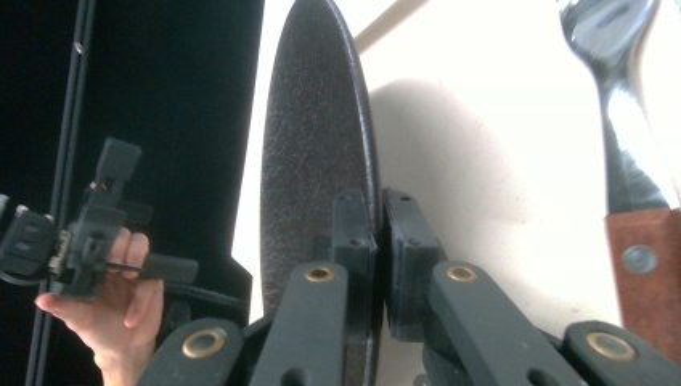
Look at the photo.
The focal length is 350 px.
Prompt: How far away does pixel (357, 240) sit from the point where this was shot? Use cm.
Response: Maybe 8.4 centimetres.

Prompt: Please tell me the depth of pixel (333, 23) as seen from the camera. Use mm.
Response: Maybe 162 millimetres.

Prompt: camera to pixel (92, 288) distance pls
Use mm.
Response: Maybe 292 millimetres.

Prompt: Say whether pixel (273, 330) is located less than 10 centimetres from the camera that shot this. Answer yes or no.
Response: yes

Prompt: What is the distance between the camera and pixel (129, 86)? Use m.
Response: 0.858 metres, roughly.

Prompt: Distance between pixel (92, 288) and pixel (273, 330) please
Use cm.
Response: Approximately 31.2 centimetres.

